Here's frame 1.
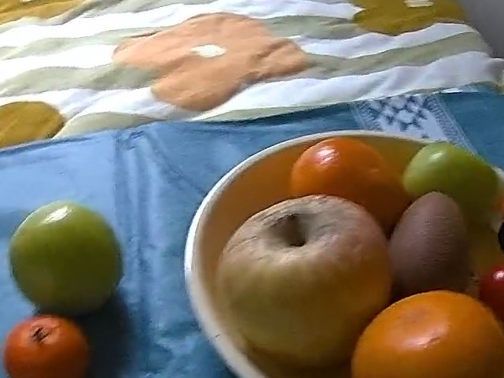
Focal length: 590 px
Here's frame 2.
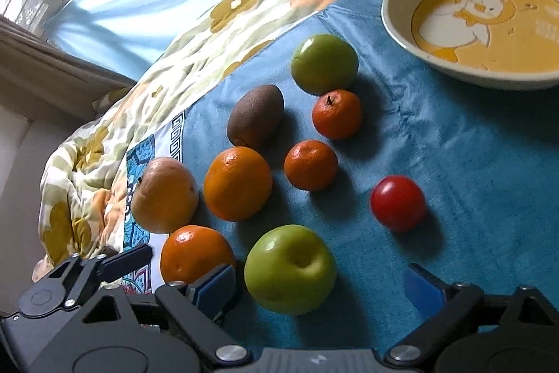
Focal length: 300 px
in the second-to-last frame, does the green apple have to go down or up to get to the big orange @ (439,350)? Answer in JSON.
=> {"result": "down"}
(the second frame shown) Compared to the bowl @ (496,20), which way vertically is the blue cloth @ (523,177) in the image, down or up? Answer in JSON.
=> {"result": "down"}
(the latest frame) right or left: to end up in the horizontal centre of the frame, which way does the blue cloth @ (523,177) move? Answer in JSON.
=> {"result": "left"}
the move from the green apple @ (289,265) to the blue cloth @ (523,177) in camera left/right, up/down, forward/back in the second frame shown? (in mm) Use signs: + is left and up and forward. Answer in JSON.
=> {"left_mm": -140, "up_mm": 48, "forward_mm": -7}
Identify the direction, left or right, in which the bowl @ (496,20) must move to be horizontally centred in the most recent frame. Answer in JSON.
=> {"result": "left"}
